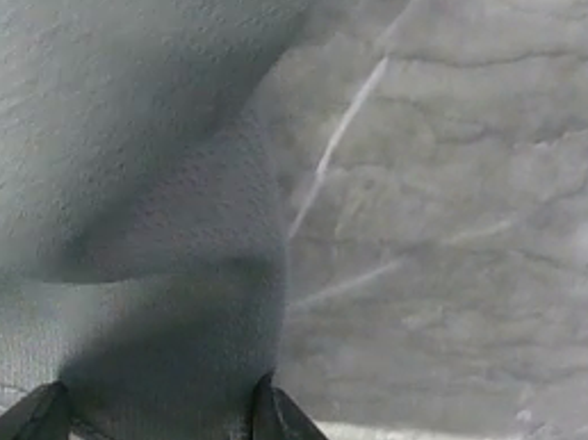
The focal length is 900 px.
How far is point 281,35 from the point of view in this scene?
9.7 cm

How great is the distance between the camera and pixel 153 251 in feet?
0.384

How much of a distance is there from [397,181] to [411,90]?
0.53 inches

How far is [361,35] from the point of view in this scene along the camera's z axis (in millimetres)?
101

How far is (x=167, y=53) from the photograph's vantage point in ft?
0.314

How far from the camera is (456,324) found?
12.8 centimetres

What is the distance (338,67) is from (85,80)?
0.028 meters

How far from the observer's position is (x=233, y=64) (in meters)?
0.098

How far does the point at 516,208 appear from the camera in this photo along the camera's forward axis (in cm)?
11.2

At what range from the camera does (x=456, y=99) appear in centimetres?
10.4

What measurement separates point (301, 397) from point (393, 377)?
0.017 m

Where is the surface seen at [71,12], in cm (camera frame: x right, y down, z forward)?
(-2.3, -2.1, 9.3)

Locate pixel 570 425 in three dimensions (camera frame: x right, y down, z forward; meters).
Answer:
(0.041, 0.031, 0.137)

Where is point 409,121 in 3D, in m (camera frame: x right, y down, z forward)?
(0.013, -0.011, 0.107)

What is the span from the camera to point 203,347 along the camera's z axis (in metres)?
0.133

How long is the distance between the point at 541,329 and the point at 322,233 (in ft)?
0.107

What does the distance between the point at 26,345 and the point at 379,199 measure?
64 mm

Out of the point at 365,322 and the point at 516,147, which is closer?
the point at 516,147
